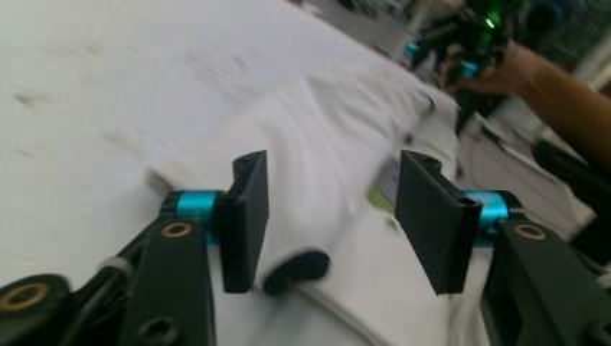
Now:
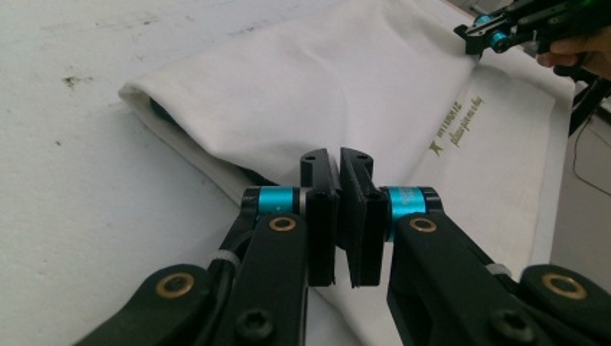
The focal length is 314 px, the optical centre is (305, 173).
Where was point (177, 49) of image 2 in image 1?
[125, 72]
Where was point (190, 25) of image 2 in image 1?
[134, 52]
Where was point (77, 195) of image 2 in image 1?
[49, 194]
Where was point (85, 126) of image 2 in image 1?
[46, 137]
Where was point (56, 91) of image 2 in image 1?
[10, 107]
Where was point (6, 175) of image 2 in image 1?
out of view
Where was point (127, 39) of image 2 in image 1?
[74, 63]
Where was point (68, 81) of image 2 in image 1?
[20, 98]
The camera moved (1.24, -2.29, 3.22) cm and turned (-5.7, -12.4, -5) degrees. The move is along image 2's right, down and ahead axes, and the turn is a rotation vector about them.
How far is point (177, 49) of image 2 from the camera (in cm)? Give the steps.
Match in image 1: (125, 72)
Lens distortion: small
Corrected for the turn = (125, 72) rotated by (5.7, 12.4, 5) degrees = (211, 35)
Parallax in x = 211 − 177 = 34 px
Pixels from centre = 211 − 305 = -94 px
Depth = (focal length × move right − pixels from centre × move ahead) ÷ parallax = (314 × 1.24 − (-94) × 3.22) ÷ 34 = (389.36 − (-302.68)) ÷ 34 = 692.04 ÷ 34 = 20.4 cm
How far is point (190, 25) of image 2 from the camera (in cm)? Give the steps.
Match in image 1: (134, 52)
Lens distortion: small
Corrected for the turn = (134, 52) rotated by (5.7, 12.4, 5) degrees = (220, 16)
Parallax in x = 220 − 190 = 30 px
Pixels from centre = 220 − 305 = -85 px
Depth = (focal length × move right − pixels from centre × move ahead) ÷ parallax = (314 × 1.24 − (-85) × 3.22) ÷ 30 = (389.36 − (-273.7)) ÷ 30 = 663.06 ÷ 30 = 22.1 cm
